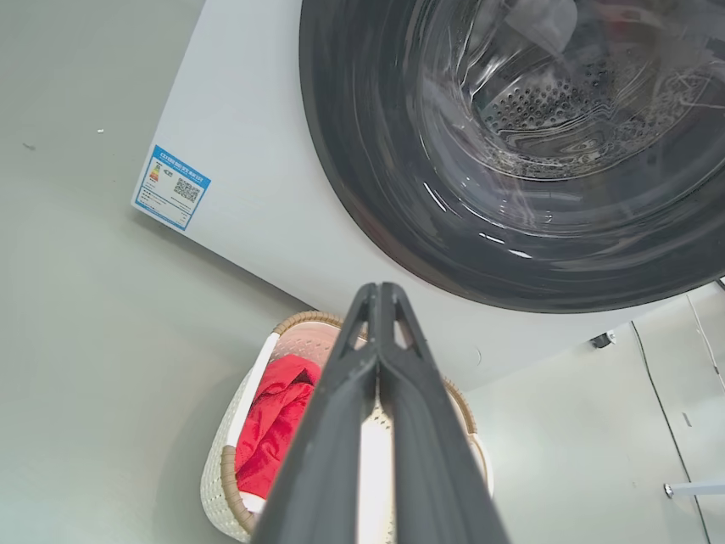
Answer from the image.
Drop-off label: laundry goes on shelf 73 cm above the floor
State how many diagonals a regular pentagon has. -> A regular pentagon has five diagonals.
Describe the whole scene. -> A white front-loading washing machine with a dark round door stands on a pale grey-green floor, with a blue and white label near one corner. A light-coloured basket holding a piece of red cloth sits beside it. Dark gripper fingers reach into the view from the bottom, and thin cables run along the right side.
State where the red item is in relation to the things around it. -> The red item is inside a light-coloured basket next to the white washing machine.
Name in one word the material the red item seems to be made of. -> Fabric
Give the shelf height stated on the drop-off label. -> 73 cm
Is the basket @ (222, 485) out past 59 cm from the camera? -> no
